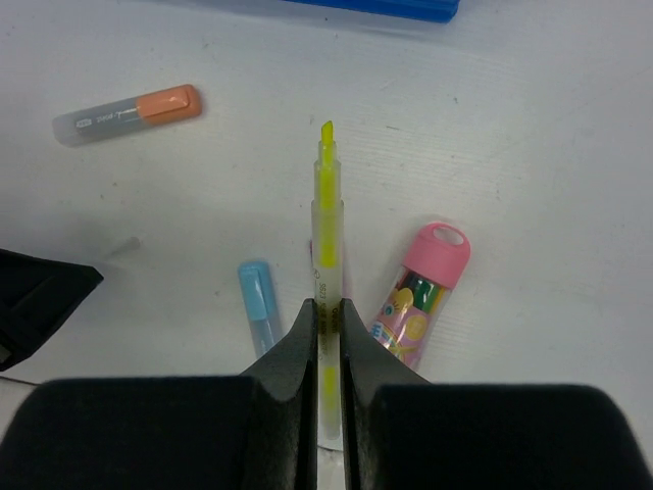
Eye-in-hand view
please estimate depth for the surface at (460, 221) 0.316 metres
please estimate depth for the surface at (252, 116) 0.315 metres
please estimate depth for the blue marker at (258, 301) 0.315 metres
please estimate depth for the pink tube at (420, 295) 0.283 metres
please estimate depth for the surface at (597, 283) 0.315 metres
please estimate depth for the uncapped yellow highlighter at (327, 235) 0.126 metres
